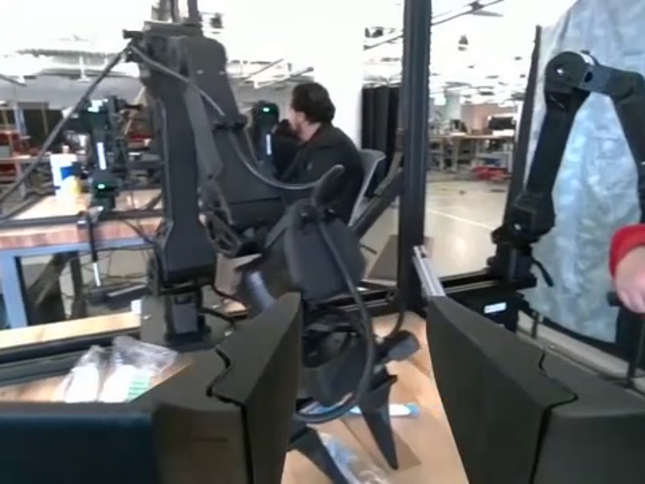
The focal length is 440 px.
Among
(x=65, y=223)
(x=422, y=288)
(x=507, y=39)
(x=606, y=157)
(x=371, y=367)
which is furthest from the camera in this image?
(x=507, y=39)

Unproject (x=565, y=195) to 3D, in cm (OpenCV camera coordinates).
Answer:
(125.8, -23.9, 223.7)

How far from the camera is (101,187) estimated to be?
1575 mm

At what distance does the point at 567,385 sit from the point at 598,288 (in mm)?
2516

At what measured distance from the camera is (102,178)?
5.140 ft

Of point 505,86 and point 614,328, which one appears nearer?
point 614,328

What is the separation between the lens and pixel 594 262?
2165 millimetres

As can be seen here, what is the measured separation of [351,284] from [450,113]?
15.960 feet

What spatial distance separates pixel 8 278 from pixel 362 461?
1446 millimetres

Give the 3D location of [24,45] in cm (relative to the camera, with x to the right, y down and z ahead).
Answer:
(-286.5, -189.5, 418.8)

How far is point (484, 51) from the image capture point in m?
4.634

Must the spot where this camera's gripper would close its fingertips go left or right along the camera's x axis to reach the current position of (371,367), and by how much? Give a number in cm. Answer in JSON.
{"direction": "right", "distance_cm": 2.5}

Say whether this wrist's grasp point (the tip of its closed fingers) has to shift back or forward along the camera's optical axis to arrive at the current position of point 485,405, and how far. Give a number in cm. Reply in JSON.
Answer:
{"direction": "back", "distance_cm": 3.5}

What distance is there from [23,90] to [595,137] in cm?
491.9

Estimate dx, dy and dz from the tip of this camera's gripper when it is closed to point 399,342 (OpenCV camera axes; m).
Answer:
(0.059, 0.070, 0.280)

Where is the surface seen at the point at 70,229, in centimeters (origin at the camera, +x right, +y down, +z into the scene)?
(-83.6, -4.2, 144.3)

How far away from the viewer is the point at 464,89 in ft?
15.456

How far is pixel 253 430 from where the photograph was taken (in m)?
0.062

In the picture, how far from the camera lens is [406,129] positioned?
63.9 centimetres

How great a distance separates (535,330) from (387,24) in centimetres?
335.1

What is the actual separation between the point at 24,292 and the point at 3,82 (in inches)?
153.46

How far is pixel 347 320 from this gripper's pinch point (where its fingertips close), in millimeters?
226

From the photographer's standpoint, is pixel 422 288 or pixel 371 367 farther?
pixel 422 288

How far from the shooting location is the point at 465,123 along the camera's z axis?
4777 mm

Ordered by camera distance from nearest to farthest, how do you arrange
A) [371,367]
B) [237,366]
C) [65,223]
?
[237,366]
[371,367]
[65,223]

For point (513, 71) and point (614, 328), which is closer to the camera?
point (614, 328)

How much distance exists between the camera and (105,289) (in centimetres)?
236.9
